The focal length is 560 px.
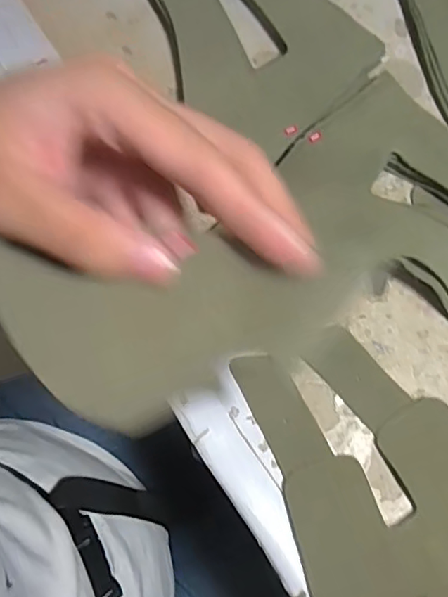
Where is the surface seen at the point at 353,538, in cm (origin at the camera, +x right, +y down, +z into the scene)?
(6.9, 12.9, 28.7)

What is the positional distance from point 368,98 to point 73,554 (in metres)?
0.318

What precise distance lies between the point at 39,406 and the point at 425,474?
331 mm

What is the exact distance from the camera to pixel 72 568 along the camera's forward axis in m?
0.306

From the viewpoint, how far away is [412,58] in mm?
363

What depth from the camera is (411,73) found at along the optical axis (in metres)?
0.360

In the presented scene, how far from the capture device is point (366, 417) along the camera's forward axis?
306 millimetres

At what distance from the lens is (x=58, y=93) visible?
0.170 m

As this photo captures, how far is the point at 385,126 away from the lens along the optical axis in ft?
1.087

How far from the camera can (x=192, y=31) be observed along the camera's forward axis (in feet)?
1.181

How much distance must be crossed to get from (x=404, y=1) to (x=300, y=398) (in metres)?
0.264

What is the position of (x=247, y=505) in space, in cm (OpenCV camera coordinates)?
(1.3, 11.3, 29.5)

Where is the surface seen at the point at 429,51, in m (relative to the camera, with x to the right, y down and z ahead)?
(0.128, -0.151, 0.357)

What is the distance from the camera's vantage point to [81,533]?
34.6 cm

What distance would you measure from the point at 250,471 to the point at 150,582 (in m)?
0.142

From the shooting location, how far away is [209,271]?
0.175m
